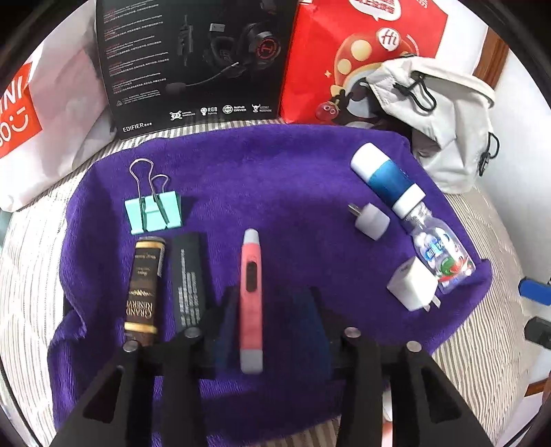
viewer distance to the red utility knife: 0.11 metres
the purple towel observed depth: 0.18 metres
